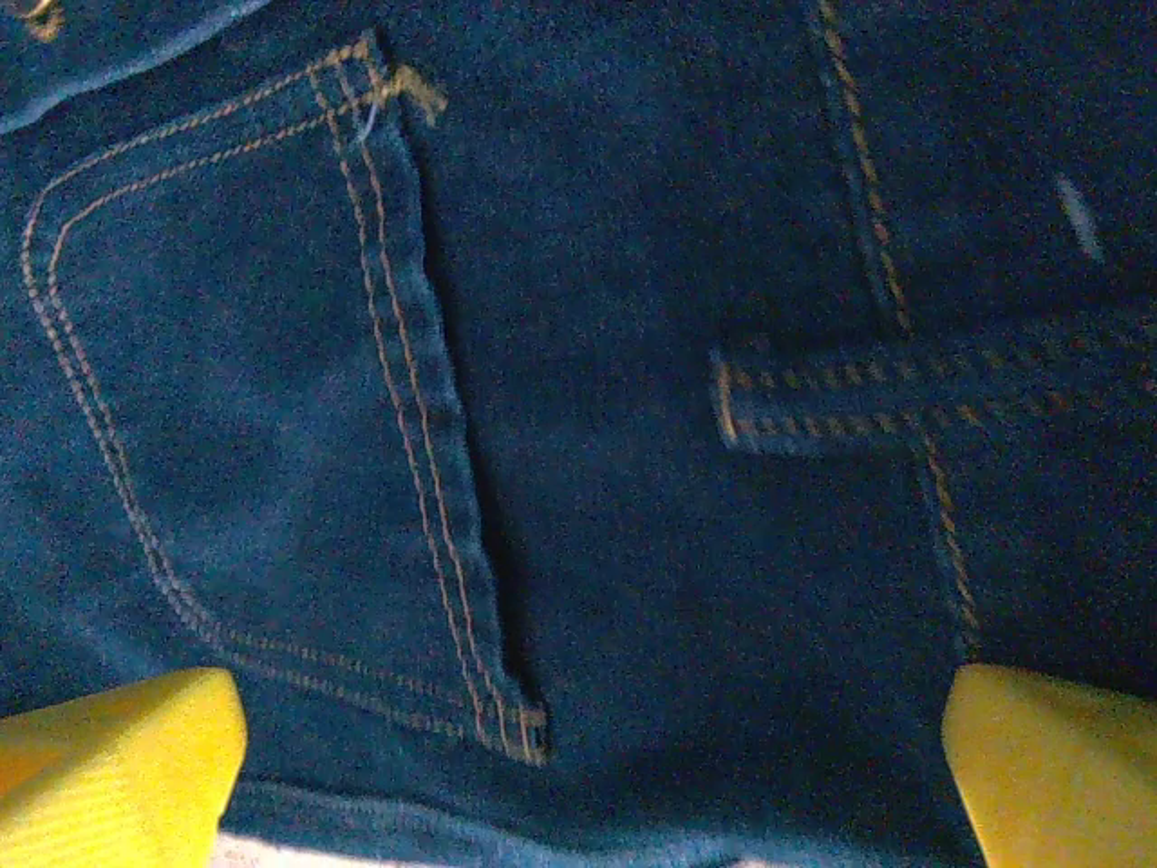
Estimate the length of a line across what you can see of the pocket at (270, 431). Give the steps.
True span ≈ 12.9 cm
Endpoints: (203, 111), (325, 695)
Span in pixels = sqrt((325 - 203)^2 + (695 - 111)^2) = 597 px
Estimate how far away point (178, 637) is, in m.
0.201
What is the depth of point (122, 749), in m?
0.071
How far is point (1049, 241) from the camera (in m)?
0.077
